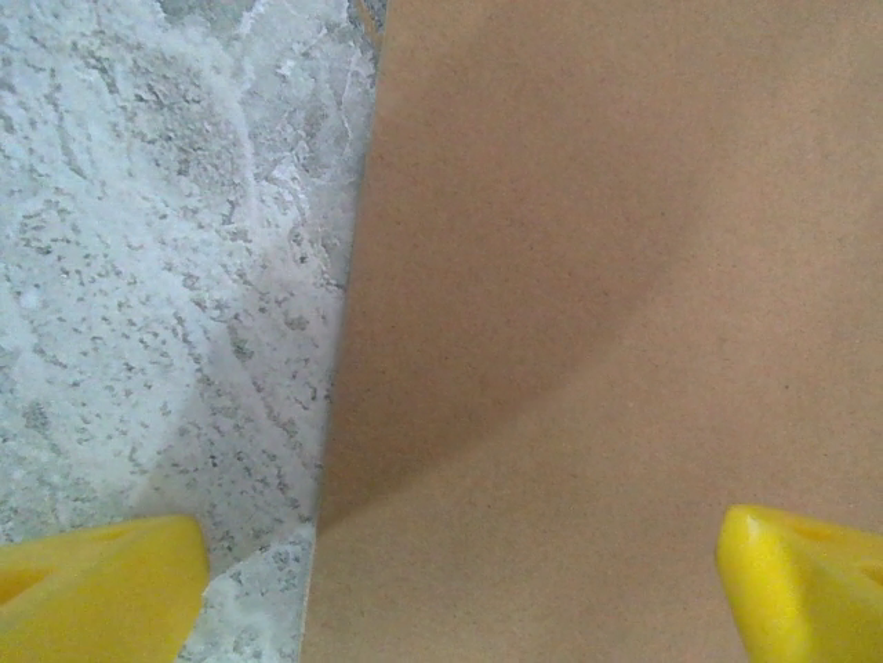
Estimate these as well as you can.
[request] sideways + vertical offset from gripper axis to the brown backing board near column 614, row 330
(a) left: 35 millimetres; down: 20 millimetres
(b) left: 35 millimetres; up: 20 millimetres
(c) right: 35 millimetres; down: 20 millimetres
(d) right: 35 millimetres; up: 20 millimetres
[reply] d
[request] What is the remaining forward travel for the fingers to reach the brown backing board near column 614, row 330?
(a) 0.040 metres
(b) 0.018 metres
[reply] a
